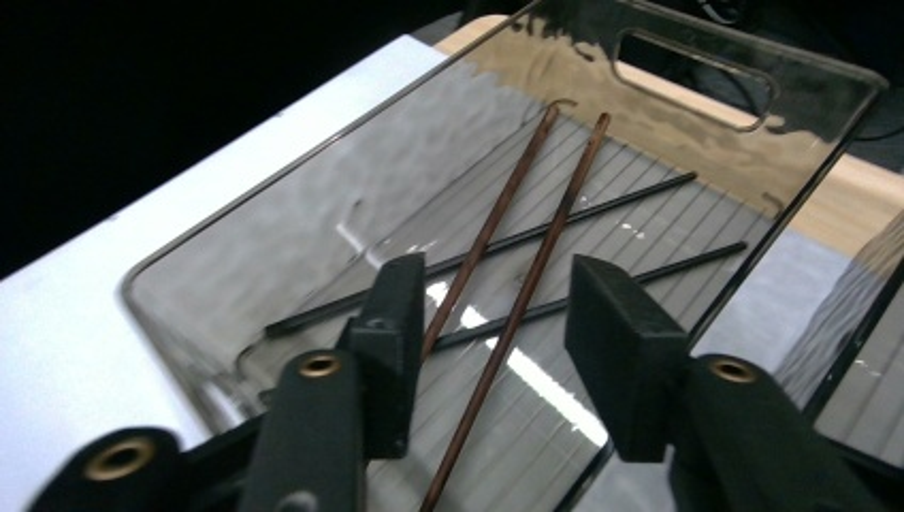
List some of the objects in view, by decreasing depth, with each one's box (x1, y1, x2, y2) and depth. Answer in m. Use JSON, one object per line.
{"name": "clear plastic bin", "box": [124, 0, 885, 510], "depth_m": 0.249}
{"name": "brown stick", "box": [422, 102, 559, 361], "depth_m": 0.236}
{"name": "black stick", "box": [435, 241, 748, 352], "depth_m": 0.212}

